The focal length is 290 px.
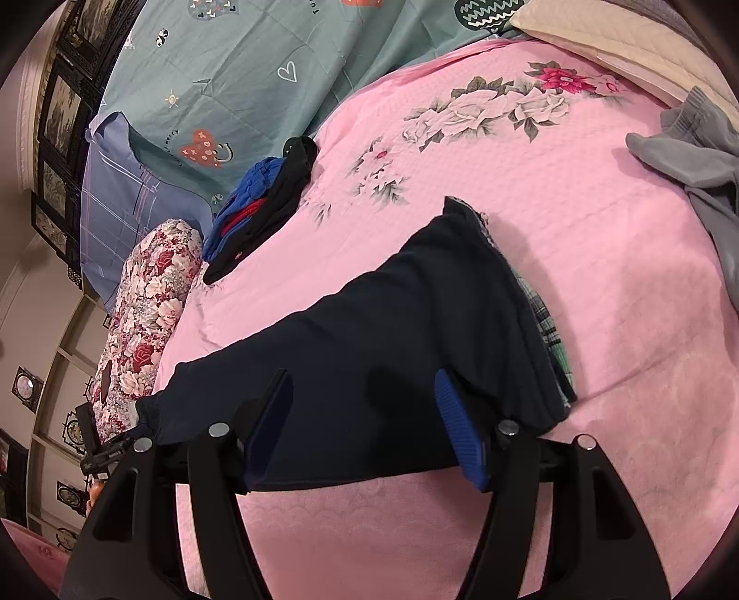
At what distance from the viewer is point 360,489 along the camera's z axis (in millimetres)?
118

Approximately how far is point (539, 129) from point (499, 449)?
247 mm

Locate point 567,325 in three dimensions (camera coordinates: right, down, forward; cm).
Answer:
(9.1, 1.1, 10.4)

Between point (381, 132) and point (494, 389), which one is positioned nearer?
point (494, 389)

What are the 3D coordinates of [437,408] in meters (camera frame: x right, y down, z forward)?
(0.032, 0.048, 0.118)

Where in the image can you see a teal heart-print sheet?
(277, 59)

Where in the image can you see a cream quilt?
(614, 37)

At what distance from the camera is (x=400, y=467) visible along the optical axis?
4.44 inches

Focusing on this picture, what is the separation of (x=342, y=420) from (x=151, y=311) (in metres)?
0.726

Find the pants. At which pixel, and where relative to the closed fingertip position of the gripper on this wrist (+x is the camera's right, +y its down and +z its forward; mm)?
[378,333], offset (6, -19, 26)

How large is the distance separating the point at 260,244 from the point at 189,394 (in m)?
0.263

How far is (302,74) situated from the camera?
0.430 meters

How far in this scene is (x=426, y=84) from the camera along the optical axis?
35.0cm

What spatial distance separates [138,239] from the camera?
2.869ft

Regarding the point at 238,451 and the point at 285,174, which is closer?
the point at 238,451

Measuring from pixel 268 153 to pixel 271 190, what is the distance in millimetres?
281

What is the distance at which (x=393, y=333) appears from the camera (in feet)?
0.488

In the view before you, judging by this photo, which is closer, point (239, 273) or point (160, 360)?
point (239, 273)

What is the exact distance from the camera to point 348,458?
0.424 feet

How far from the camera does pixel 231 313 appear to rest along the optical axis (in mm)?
388
